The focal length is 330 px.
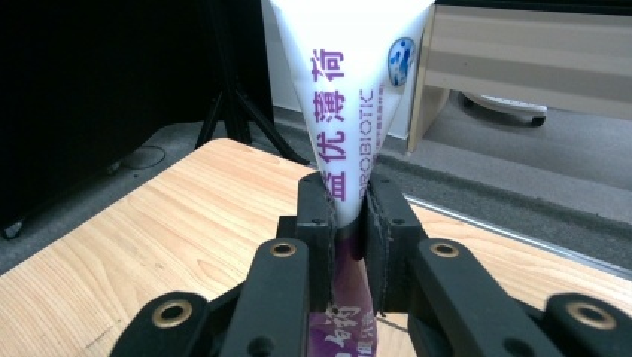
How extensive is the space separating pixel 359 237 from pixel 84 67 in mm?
1406

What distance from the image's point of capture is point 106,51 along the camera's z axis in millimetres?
1185

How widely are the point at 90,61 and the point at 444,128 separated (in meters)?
1.507

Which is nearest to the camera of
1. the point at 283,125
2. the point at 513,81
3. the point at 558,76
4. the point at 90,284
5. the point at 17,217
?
the point at 90,284

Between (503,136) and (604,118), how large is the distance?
21.58 inches

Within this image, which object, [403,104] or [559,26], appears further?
[403,104]

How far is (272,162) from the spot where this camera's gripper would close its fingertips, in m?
0.341

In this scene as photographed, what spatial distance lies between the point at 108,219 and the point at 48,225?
3.883ft

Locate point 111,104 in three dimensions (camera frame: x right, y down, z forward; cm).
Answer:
(-81.0, -29.1, 127.5)

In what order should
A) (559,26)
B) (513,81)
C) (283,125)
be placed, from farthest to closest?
(283,125)
(513,81)
(559,26)

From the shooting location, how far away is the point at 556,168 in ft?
4.254

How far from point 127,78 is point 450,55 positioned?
1242 millimetres

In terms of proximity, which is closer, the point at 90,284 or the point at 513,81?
the point at 90,284

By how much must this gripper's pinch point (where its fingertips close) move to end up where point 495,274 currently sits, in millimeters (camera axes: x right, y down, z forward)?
(155, 81, 181)

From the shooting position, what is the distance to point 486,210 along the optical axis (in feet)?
3.784

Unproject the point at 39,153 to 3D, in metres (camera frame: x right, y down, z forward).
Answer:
(-0.975, -0.086, 1.135)

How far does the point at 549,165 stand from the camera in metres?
1.316

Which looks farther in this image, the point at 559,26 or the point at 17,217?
the point at 17,217

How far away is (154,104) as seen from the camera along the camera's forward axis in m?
1.432

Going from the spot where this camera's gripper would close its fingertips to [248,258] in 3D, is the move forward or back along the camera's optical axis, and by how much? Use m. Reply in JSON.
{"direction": "forward", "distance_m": 0.210}

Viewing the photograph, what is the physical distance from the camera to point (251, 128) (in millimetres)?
1710

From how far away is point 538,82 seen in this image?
1.040 m

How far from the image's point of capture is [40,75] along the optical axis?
41.41 inches

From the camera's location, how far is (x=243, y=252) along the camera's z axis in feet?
1.077

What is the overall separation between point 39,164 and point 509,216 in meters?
1.673

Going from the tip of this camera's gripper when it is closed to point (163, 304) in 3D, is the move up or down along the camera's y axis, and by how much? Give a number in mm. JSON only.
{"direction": "down", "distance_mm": 16}

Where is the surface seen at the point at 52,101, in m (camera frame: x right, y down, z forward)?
(-0.903, -0.263, 1.106)
